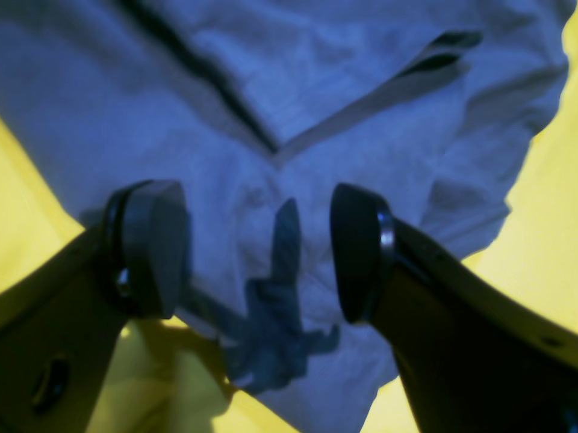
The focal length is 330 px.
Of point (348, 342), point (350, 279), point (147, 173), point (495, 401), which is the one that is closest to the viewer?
point (495, 401)

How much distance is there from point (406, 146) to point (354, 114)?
3.6 cm

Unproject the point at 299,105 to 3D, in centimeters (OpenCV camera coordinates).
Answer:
(0.4, -5.1, 15.4)

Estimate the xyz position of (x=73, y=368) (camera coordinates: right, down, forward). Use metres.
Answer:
(-0.046, 0.033, 0.066)

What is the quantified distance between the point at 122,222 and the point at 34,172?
8.1 cm

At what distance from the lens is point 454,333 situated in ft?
0.218

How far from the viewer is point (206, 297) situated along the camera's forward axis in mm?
140

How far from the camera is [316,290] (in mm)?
172

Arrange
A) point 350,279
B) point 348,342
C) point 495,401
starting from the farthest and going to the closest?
point 348,342 > point 350,279 > point 495,401

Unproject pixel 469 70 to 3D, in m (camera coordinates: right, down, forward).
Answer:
(0.111, -0.091, 0.217)

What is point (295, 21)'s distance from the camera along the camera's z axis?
15.0cm

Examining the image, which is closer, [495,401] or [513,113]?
[495,401]

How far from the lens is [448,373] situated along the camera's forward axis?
0.224 feet

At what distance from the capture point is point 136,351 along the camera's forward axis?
0.148 metres

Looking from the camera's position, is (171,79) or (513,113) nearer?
(171,79)

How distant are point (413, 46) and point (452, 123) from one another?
0.052 meters

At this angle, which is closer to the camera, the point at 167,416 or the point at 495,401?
the point at 495,401

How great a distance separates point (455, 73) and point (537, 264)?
20.0 cm

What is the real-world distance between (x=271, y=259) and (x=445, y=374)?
96 mm

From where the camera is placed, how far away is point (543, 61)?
23.4 centimetres

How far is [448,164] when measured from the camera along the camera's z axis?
0.710 feet

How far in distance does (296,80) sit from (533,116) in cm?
19.4

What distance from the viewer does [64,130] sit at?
12.2cm
